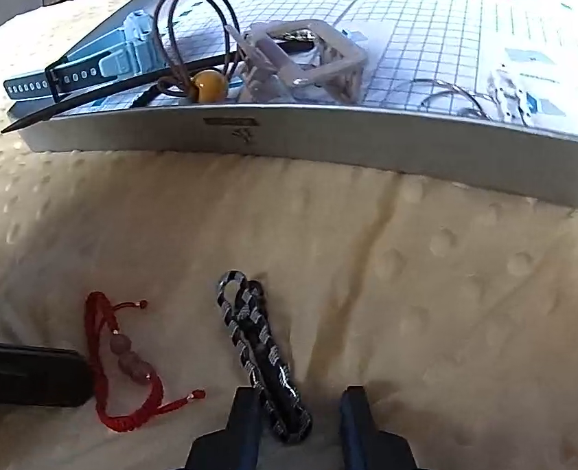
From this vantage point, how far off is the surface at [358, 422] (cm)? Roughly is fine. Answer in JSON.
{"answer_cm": 9}
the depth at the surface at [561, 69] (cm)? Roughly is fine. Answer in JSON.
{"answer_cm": 18}
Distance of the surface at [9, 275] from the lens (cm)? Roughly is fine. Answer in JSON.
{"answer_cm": 17}
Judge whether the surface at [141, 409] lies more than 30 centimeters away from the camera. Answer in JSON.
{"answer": false}
